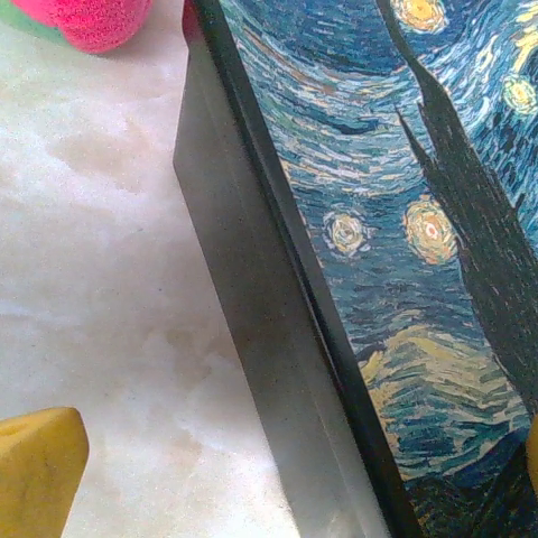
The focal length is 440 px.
### To aim the TCP right at the plush toy, is that up or down in the image? Format: JSON
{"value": "up"}

### Is the plush toy on the left or right of the gripper as seen in the photo? Format: JSON
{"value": "left"}

### what's the forward distance to the plush toy from the fingertips along the gripper's axis
[centimeters] Format: JSON
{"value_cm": 7.9}

